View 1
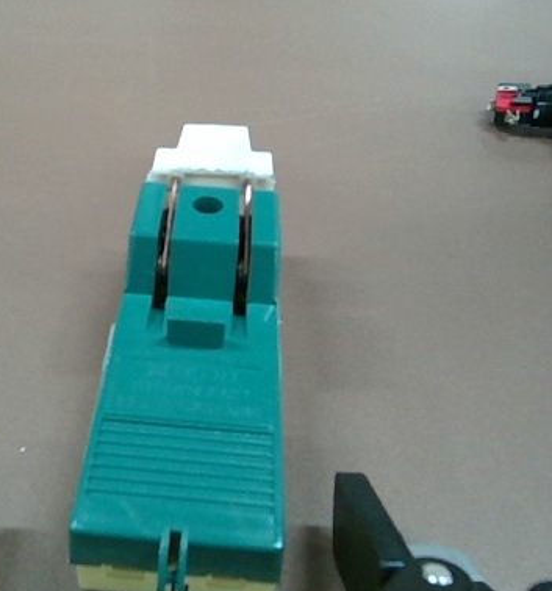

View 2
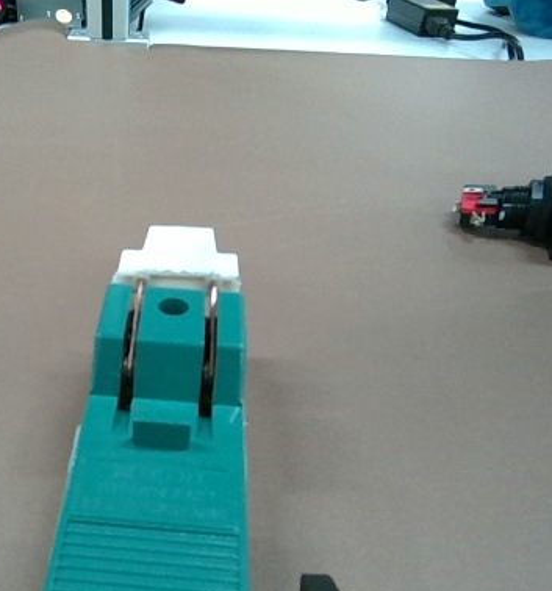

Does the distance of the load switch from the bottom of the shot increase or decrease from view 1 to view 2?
decrease
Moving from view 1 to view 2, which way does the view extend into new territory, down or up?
up
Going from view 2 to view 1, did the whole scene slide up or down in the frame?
up
